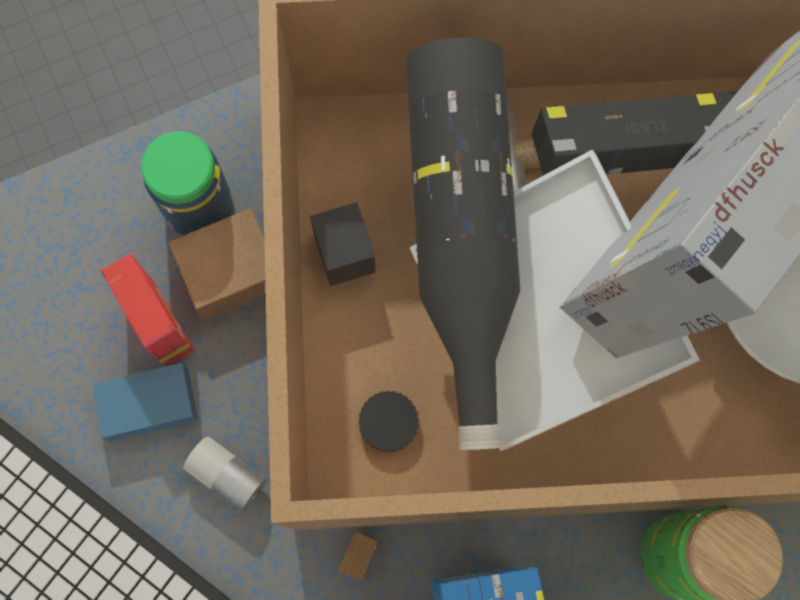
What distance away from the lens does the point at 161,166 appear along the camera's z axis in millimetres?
827

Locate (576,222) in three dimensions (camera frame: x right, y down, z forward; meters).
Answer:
(0.135, -0.059, 0.793)

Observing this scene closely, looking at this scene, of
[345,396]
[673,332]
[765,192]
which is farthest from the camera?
[345,396]

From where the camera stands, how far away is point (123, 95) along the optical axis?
195.9 centimetres

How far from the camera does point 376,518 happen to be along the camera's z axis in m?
0.723

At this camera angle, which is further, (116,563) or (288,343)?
(116,563)

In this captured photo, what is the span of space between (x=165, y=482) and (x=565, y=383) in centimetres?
34.4

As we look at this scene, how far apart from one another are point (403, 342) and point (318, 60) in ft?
0.826

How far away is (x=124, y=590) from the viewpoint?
2.718 feet

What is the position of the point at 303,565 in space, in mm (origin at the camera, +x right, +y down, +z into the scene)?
(-79, 218, 851)

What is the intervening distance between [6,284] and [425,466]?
1.308 feet

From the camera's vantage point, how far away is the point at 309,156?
0.936 meters

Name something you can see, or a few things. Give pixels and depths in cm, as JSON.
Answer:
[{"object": "cap", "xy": [388, 421], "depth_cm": 86.4}, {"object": "block", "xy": [145, 402], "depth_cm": 85.4}]

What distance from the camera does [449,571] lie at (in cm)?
85.1

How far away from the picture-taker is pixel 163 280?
0.909 metres

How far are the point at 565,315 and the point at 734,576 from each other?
0.220 m

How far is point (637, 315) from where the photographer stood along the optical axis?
2.245ft

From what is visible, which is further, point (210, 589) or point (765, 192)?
point (210, 589)
